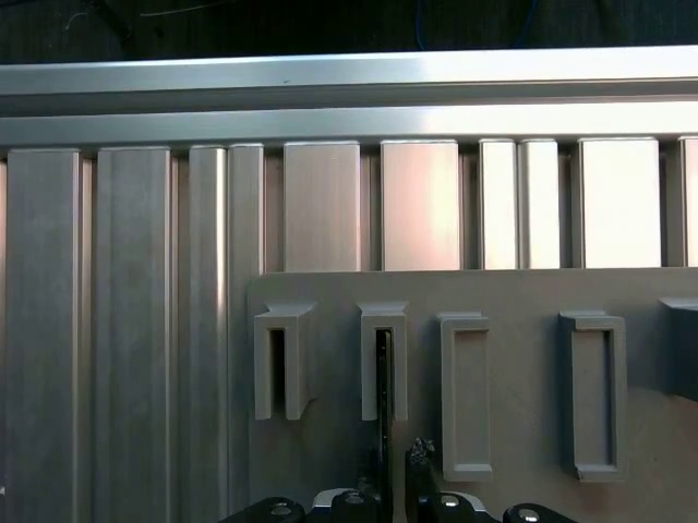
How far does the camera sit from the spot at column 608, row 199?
About 172 millimetres.
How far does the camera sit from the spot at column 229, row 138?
About 177 millimetres.
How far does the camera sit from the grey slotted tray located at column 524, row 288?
About 167 millimetres.
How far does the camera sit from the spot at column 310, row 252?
About 175 millimetres.
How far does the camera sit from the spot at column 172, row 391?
About 177 millimetres.
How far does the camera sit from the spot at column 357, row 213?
About 175 millimetres.
